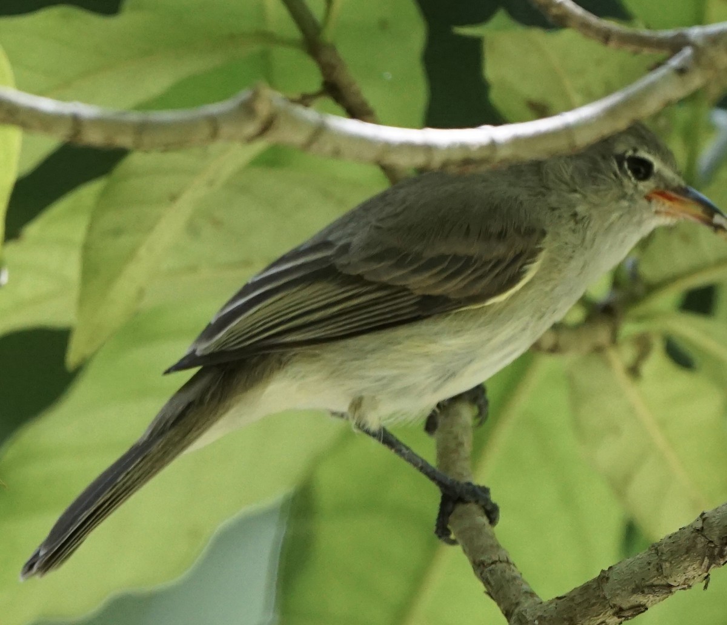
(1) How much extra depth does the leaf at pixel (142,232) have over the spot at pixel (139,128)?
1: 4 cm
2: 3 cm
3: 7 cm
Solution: 3: 7 cm
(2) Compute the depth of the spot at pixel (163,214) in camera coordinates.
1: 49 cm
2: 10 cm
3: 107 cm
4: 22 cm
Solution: 4: 22 cm
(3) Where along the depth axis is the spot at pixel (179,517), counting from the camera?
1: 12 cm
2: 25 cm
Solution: 2: 25 cm
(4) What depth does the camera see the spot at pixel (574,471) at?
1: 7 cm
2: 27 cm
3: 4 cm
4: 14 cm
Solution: 2: 27 cm
